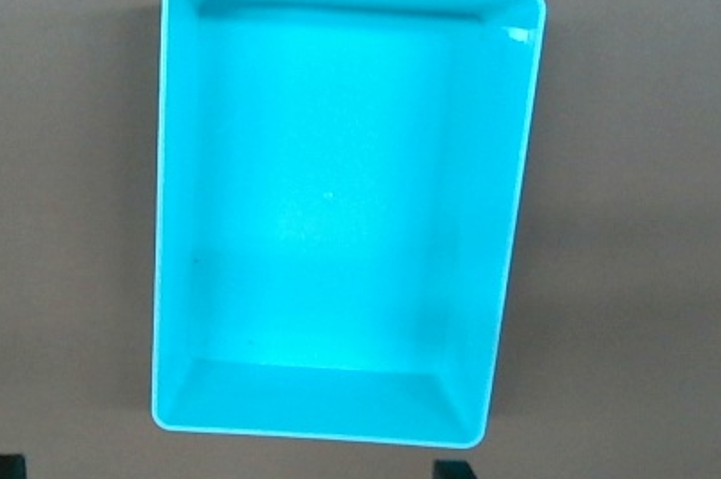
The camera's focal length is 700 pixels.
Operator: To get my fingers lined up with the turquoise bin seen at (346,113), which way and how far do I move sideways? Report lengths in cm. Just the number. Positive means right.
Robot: 6.4
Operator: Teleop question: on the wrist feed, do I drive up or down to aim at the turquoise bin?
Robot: up
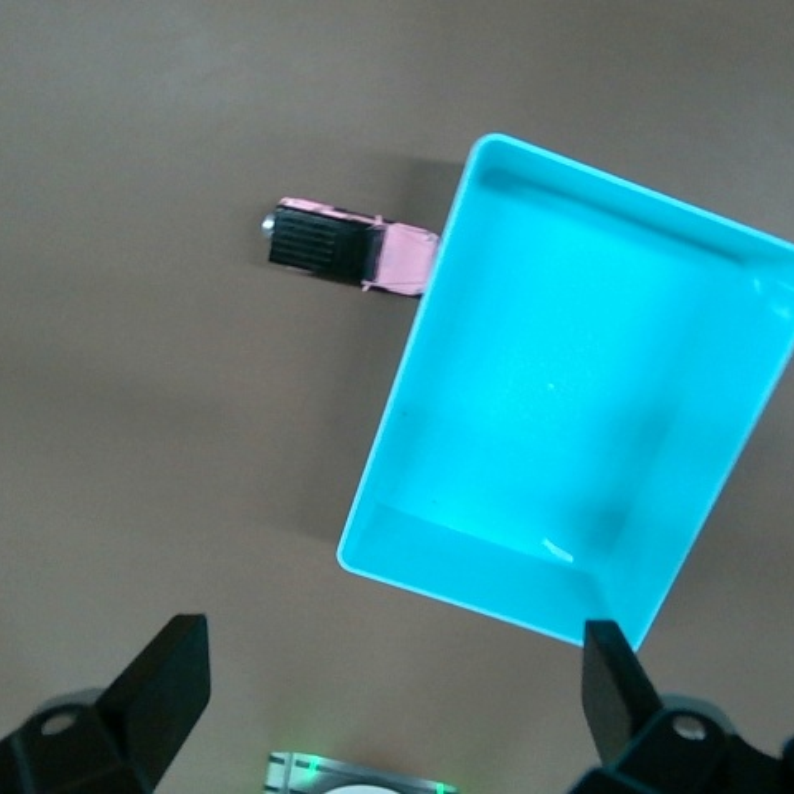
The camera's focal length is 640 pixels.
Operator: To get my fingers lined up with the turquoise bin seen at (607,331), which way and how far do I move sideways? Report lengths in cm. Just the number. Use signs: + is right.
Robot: 14.4
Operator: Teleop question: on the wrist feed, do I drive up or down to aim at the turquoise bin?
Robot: up
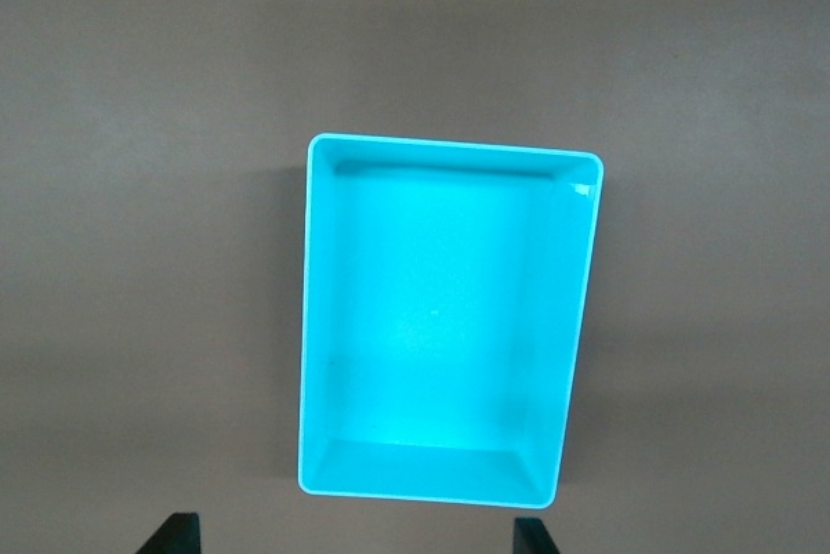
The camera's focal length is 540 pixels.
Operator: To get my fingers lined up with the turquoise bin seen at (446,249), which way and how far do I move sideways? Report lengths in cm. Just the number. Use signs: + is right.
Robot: 6.4
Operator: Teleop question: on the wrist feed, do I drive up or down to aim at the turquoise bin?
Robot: up
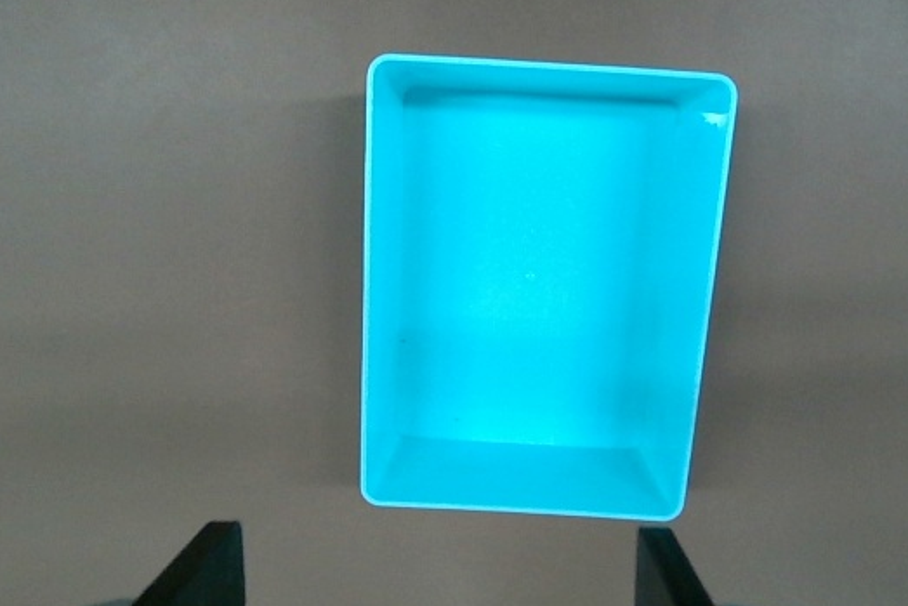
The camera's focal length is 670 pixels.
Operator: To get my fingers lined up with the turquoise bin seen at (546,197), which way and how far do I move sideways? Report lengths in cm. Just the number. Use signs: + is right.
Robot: 5.9
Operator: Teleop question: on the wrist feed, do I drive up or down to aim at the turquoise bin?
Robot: up
